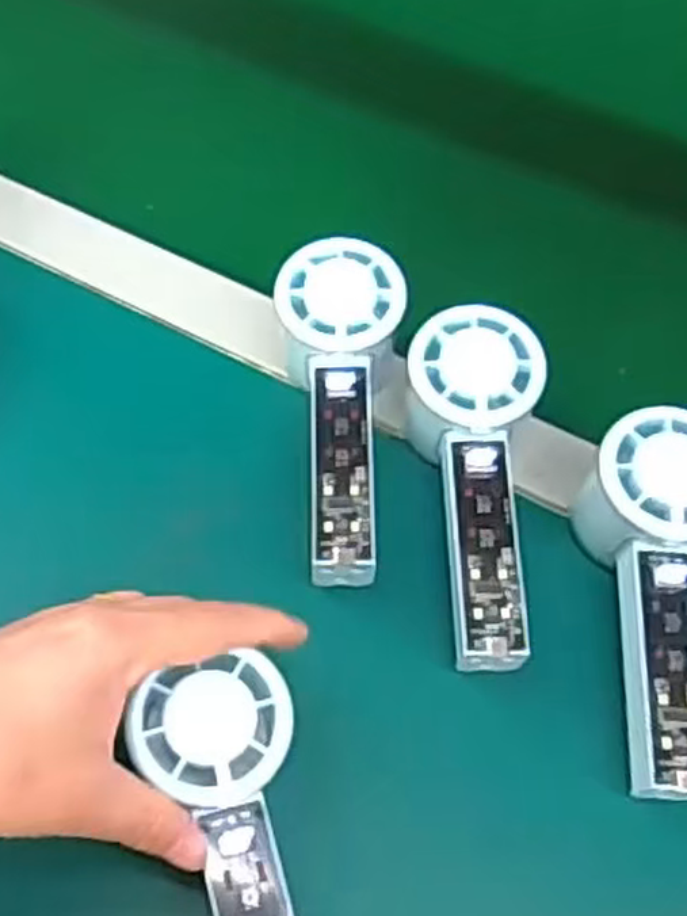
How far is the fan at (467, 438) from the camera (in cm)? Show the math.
Edges: (476, 303), (476, 671)
Physical size: about 16.1 cm
Size in pixels = 671 - 303 = 368 px
Focal length: about 990 px
Depth = focal length * physical size / size in pixels = 990 * 16.1 / 368 = 43.3 cm
